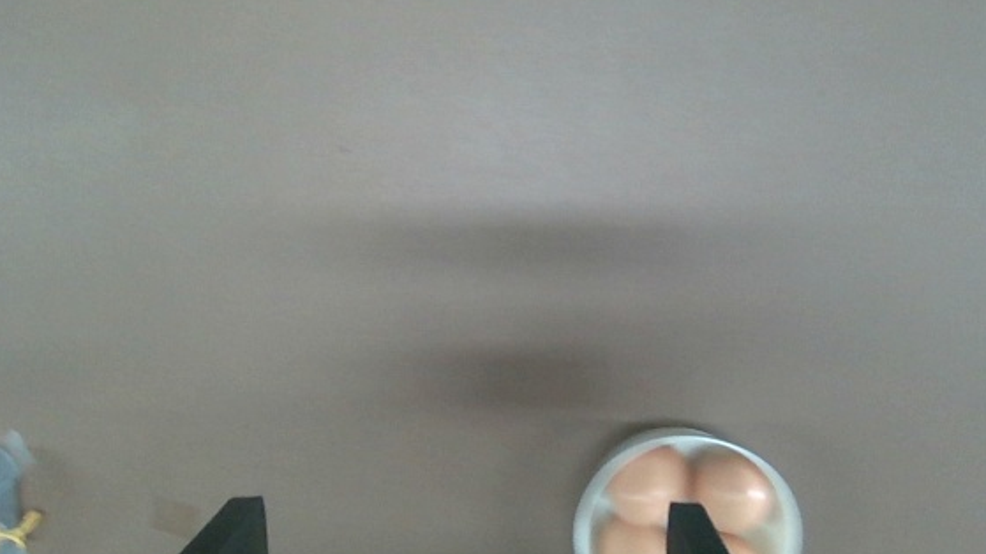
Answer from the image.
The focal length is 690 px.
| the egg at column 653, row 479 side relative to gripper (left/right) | right |
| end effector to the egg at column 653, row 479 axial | 195 mm |
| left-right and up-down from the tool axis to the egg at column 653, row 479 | 85 mm right / 76 mm down |
